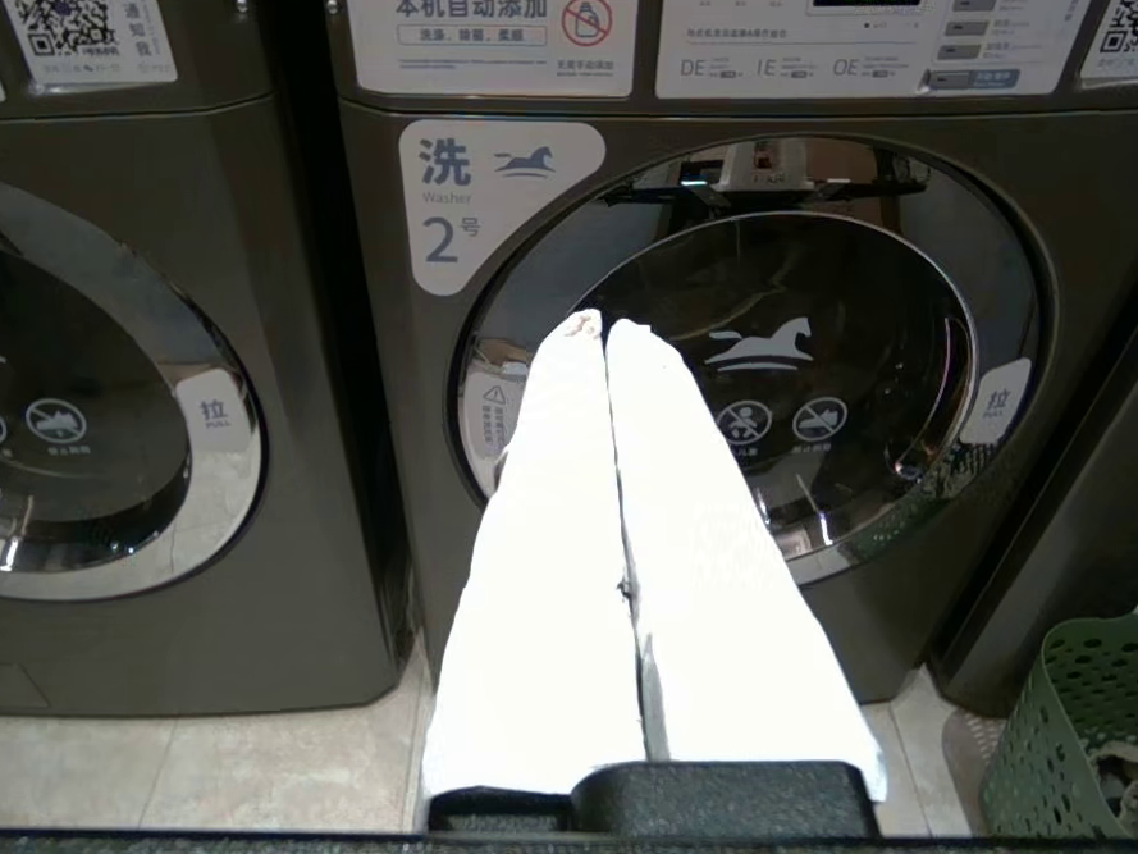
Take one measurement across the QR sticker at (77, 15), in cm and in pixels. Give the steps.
Physical size ≈ 9.8 cm
Edge pixels: (10, 18), (158, 13)
Size in the image = √((158 - 10)² + (18 - 13)²) = 148 px
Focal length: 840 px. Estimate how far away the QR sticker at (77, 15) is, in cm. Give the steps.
Depth = focal length · physical size / size in the image = 840 · 9.8 / 148 = 55.6 cm
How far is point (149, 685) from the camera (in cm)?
111.2
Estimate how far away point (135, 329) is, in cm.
73.6
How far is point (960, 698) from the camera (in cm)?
116.7
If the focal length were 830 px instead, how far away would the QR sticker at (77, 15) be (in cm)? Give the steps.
Depth = focal length · physical size / size in the image = 830 · 9.8 / 148 = 55.0 cm
